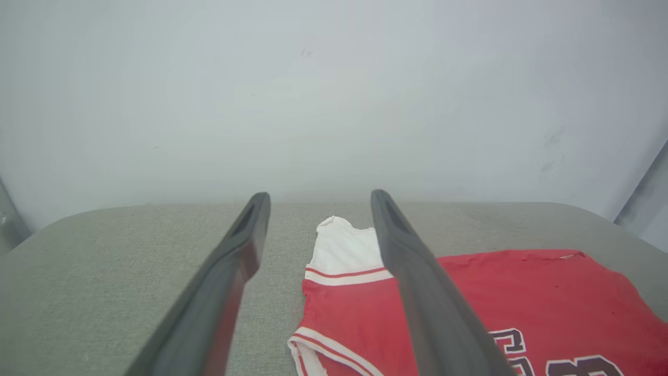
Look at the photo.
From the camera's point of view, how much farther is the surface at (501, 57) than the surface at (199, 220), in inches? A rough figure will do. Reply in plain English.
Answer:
7in farther.
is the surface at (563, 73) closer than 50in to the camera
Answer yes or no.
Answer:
yes
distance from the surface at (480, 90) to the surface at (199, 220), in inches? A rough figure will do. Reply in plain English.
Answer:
I'd say 26in.
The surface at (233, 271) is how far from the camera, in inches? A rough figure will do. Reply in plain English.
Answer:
The camera is 3in from the surface at (233, 271).
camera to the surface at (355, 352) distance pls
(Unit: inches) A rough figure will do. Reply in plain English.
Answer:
The surface at (355, 352) sits about 9in away.
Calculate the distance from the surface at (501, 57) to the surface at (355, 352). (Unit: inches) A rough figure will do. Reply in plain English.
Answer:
Approximately 27in.
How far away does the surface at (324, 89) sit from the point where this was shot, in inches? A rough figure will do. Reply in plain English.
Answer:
I'd say 22in.
